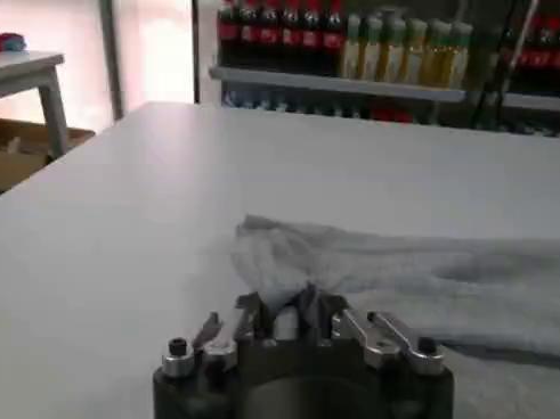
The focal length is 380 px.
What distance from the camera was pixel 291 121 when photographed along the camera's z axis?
1.943 ft

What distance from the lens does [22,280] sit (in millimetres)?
234

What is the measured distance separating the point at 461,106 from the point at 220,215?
4.232 feet

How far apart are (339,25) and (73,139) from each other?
56.32 inches

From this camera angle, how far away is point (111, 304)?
0.22m

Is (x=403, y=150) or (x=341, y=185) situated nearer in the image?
(x=341, y=185)

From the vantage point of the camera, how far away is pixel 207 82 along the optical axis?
4.655 ft

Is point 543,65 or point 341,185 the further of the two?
point 543,65

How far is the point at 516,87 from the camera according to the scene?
1.30m

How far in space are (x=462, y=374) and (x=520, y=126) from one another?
153.6 centimetres

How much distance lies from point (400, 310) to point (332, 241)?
0.261 feet

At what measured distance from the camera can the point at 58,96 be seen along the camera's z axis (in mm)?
1052

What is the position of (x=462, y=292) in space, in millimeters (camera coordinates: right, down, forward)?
(117, 53, 244)

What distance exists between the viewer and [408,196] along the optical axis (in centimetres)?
38.8

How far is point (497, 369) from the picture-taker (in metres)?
0.20

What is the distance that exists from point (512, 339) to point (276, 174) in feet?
0.87

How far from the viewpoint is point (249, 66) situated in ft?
4.37

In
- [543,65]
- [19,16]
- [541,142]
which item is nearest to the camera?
[541,142]

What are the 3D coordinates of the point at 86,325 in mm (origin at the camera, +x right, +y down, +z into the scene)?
(-110, 65, 207)

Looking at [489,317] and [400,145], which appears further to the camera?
[400,145]

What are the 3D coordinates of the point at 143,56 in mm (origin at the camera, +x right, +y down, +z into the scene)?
(-711, -794, 1929)

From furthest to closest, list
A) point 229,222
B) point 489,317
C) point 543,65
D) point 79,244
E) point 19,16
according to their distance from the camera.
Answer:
1. point 19,16
2. point 543,65
3. point 229,222
4. point 79,244
5. point 489,317

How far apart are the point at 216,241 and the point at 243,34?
117.0 cm
